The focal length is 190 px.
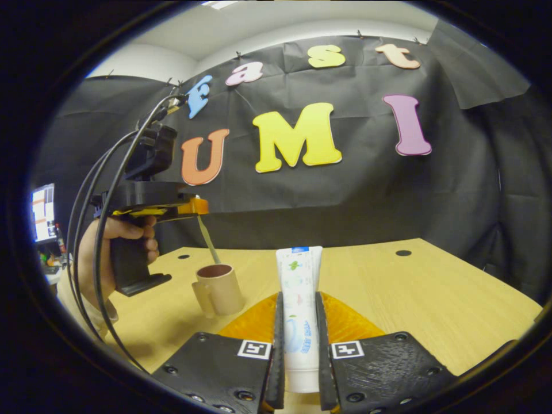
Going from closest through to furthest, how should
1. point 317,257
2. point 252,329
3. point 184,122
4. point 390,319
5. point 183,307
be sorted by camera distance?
point 252,329 → point 317,257 → point 390,319 → point 183,307 → point 184,122

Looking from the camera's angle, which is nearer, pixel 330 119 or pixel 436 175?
pixel 436 175

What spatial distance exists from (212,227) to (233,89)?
2.895 ft

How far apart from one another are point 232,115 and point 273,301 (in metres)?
0.99

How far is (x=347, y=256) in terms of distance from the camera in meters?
0.52

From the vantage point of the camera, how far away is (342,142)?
0.63 m

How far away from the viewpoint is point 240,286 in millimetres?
415

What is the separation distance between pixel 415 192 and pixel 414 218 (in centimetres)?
10.7

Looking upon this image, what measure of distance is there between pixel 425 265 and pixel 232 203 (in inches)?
30.51

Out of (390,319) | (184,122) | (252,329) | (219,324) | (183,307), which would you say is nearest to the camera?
(252,329)

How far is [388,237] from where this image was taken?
1.900 feet

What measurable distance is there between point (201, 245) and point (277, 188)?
1.686 ft

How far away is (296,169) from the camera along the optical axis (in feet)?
2.33

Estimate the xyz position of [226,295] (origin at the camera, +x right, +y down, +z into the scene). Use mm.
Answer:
(-92, 172, 281)

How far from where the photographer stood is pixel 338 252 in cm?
56.6

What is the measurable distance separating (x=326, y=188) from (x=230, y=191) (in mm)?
430

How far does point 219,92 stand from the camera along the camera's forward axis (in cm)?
88.9

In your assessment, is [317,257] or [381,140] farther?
[381,140]

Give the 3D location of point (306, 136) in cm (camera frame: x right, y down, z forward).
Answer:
(11.6, -32.7, 69.2)

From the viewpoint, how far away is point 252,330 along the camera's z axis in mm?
79

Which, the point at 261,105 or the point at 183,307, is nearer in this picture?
the point at 183,307

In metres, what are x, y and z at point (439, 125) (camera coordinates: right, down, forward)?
(0.615, -0.380, 0.429)

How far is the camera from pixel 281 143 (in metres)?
0.74
